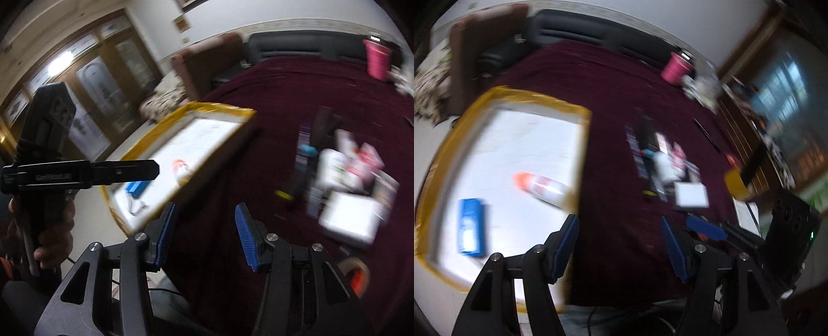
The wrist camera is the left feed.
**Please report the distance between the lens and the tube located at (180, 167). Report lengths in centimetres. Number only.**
28.0

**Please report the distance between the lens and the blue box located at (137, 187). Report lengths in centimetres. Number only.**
26.3

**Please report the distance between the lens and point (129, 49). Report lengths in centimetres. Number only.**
218.7

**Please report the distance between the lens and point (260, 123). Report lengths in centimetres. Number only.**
29.2

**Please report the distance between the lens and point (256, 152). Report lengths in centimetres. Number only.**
24.6

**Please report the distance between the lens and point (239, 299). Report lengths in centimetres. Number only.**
11.8

